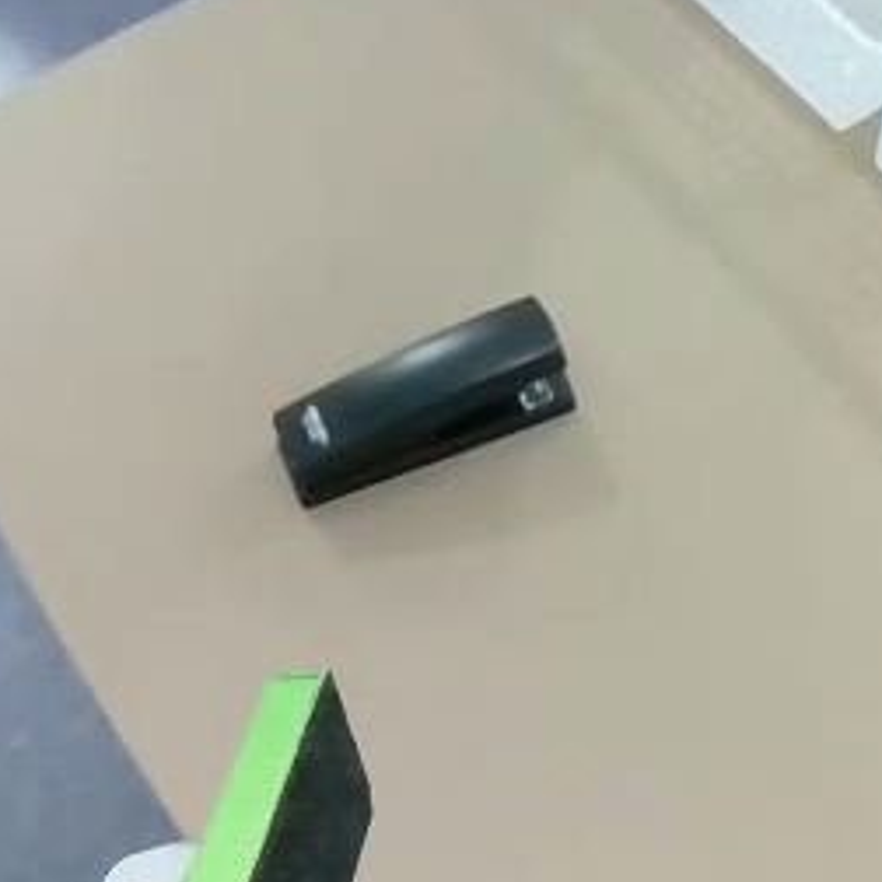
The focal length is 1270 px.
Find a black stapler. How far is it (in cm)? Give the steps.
Pixel: (425, 400)
Edges: (285, 458), (561, 348)
Size in pixels = sqrt((561 - 285)^2 + (458 - 348)^2) = 297 px
Actual size ≈ 11.4 cm
Distance from the camera = focal length * actual size / size in pixels = 1270 * 11.4 / 297 = 48.7 cm
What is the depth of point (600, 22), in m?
0.643
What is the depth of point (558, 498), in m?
0.507
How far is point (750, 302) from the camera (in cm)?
56.4
